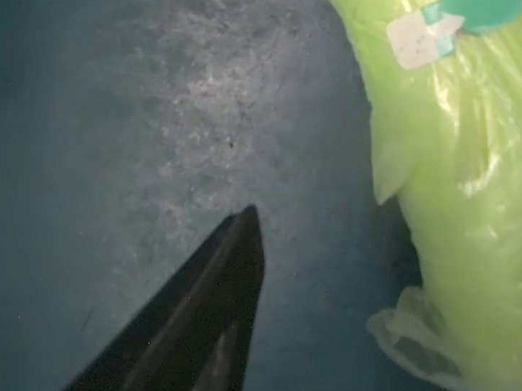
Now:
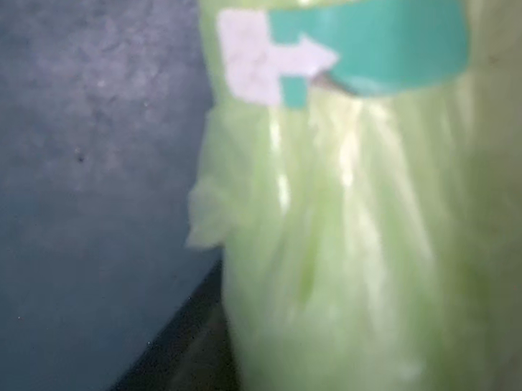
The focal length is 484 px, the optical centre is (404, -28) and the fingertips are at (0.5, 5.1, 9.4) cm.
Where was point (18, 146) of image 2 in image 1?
[194, 136]
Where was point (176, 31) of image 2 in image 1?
[291, 57]
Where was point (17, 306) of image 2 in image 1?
[186, 251]
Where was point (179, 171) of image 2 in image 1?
[292, 153]
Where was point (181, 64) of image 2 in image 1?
[293, 80]
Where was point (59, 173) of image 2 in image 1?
[217, 155]
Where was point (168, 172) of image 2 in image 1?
[284, 154]
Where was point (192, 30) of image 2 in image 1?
[301, 56]
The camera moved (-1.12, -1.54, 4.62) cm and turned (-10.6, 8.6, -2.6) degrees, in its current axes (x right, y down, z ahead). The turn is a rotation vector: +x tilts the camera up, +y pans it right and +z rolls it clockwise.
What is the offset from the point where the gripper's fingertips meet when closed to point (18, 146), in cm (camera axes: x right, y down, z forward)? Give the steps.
Same point in image 1: (194, 136)
Lens distortion: small
Without the rotation = (194, 136) rotated by (10.6, -8.6, 2.6) degrees = (107, 38)
Parallax in y = 38 - 146 = -108 px
Pixels from centre = 38 - (-28) = 66 px
Depth = (focal length * move down - pixels from centre * move ahead) / parallax = (484 * (-1.54) - 66 * 4.62) / (-108) = (-745.36 - 304.92) / (-108) = -1050.28 / (-108) = 9.7 cm
Right of the camera: about -7.8 cm
Down from the camera: about 3.3 cm
Offset = (right, down, depth) - fingertips = (-7.8, 3.3, 9.7) - (0.5, 5.1, 9.4) = (-8.3, -1.8, 0.3) cm
Would the fingertips close on that exact spot? no
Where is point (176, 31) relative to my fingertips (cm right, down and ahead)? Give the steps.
Same point in image 1: (291, 57)
Lens distortion: small
Without the rotation = (291, 57) rotated by (10.6, -8.6, 2.6) degrees = (211, -39)
Parallax in y = -39 - 31 = -70 px
Pixels from centre = -39 - (-28) = -11 px
Depth = (focal length * move down - pixels from centre * move ahead) / parallax = (484 * (-1.54) - (-11) * 4.62) / (-70) = (-745.36 - (-50.82)) / (-70) = -694.54 / (-70) = 9.9 cm
Right of the camera = (x - centre x) * depth / focal length = (176 - 404) * 9.9 / 484 = -4.7 cm
Down from the camera = (y - centre y) * depth / focal length = (31 - (-28)) * 9.9 / 484 = 1.2 cm
Offset = (right, down, depth) - fingertips = (-4.7, 1.2, 9.9) - (0.5, 5.1, 9.4) = (-5.2, -3.9, 0.5) cm
Would the fingertips close on that exact spot? no
